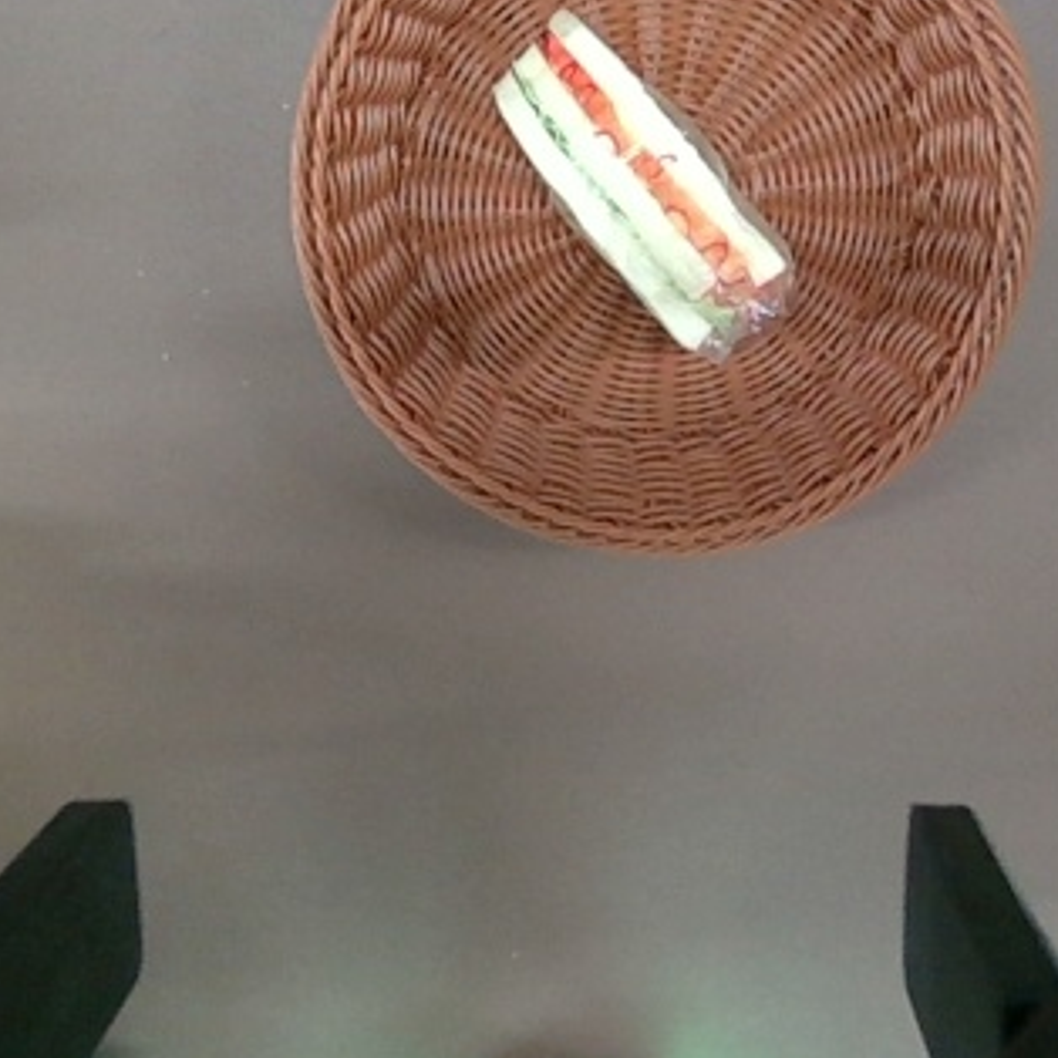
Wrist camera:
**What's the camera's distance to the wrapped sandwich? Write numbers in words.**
forty-eight centimetres

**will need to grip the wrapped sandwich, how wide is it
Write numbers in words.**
five centimetres

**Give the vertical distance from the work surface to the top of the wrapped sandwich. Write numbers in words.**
thirteen centimetres

